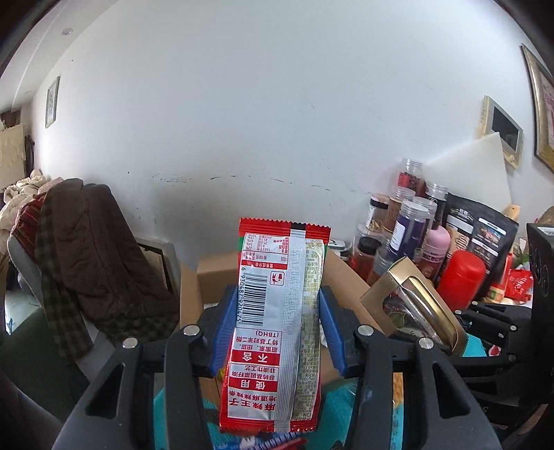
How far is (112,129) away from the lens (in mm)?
628

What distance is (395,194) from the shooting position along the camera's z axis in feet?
1.362

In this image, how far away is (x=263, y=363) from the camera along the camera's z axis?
99 millimetres

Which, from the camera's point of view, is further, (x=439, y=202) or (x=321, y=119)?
(x=321, y=119)

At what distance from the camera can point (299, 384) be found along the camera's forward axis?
0.314 feet

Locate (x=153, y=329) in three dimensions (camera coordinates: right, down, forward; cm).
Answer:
(-41.8, 32.7, 58.7)

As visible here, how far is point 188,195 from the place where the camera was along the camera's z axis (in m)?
0.669

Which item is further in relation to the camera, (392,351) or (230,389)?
(230,389)

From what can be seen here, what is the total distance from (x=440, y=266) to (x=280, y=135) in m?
0.550

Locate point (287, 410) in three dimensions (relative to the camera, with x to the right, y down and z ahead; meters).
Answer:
(0.006, 0.100, 0.090)

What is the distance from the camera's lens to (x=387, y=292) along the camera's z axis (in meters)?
0.139

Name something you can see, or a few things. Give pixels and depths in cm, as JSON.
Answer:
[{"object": "red packet", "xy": [277, 322], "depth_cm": 10.9}]

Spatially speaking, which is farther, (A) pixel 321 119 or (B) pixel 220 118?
(B) pixel 220 118

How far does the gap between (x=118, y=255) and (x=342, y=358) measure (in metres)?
0.769

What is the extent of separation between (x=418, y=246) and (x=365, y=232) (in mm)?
168

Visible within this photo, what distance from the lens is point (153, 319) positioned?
2.028ft

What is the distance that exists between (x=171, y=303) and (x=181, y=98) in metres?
0.722

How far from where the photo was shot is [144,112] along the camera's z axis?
0.573m
